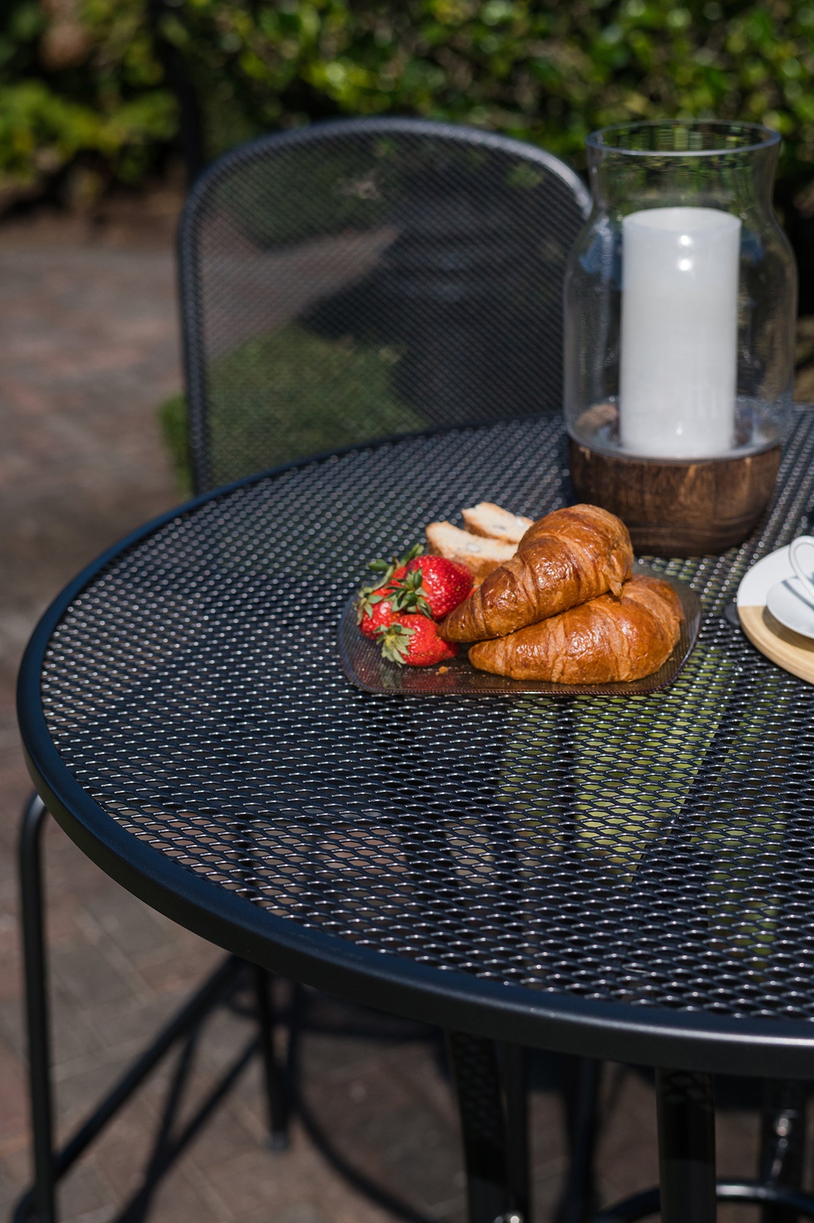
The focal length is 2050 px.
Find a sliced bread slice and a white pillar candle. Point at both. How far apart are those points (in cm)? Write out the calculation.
Sliced bread slice: pixel (468, 548), depth ~ 135.8 cm
White pillar candle: pixel (680, 332), depth ~ 135.0 cm
Offset across the image ~ 19.8 cm
Depth offset = 135.8 - 135.0 = 0.8 cm
Distance = sqrt(offset across the image**2 + depth offset**2) = sqrt(19.8**2 + 0.8**2) = 19.8 cm
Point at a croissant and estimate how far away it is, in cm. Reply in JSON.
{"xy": [592, 638], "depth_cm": 121.5}
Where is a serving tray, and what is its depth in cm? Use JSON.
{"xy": [488, 683], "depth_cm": 123.0}
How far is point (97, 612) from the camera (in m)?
1.406
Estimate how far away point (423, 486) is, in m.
1.591
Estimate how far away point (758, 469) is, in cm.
137.1
